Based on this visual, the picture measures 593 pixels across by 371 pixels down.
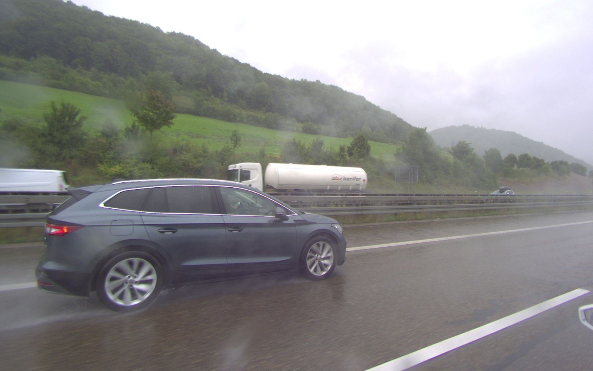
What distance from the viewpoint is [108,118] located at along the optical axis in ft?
104

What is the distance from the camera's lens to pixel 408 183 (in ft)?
162

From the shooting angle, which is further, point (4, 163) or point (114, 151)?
point (114, 151)

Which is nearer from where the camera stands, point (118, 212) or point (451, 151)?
point (118, 212)

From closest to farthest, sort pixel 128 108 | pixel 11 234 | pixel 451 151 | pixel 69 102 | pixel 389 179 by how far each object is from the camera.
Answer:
pixel 11 234 → pixel 69 102 → pixel 128 108 → pixel 389 179 → pixel 451 151

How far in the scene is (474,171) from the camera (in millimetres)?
63504

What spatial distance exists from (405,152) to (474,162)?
1943cm

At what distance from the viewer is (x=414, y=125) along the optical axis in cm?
5891

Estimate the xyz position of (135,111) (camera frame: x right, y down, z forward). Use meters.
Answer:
(-18.43, -8.24, 34.23)

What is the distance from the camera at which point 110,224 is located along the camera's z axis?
3576mm

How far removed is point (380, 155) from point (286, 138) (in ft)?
64.4

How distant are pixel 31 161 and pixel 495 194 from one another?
35.6 m

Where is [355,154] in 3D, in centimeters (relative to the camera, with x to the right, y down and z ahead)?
(913, -521, 4913)

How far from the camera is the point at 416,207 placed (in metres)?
14.7

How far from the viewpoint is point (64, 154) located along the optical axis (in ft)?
92.3

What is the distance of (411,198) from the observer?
596 inches

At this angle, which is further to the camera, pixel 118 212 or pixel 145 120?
pixel 145 120

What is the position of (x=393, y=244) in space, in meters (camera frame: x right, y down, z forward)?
(2.47, 1.42, 7.90)

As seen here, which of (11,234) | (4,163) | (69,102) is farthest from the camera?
(69,102)

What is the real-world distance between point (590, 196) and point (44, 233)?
39.8 metres

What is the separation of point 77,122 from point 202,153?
39.2ft

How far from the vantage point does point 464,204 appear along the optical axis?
16854 millimetres

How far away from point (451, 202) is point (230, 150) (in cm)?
2617
